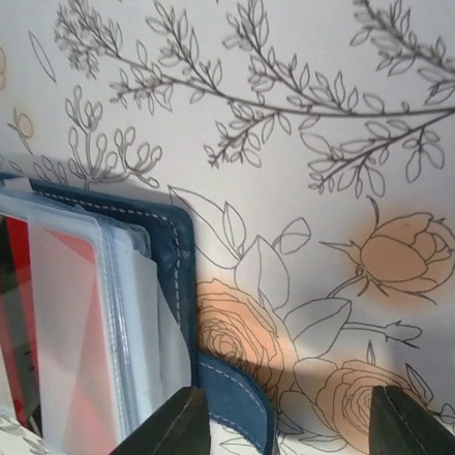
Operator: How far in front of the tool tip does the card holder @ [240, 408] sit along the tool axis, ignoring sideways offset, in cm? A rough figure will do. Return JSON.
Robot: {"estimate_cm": 2}
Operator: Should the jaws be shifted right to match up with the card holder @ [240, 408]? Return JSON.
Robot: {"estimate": false}
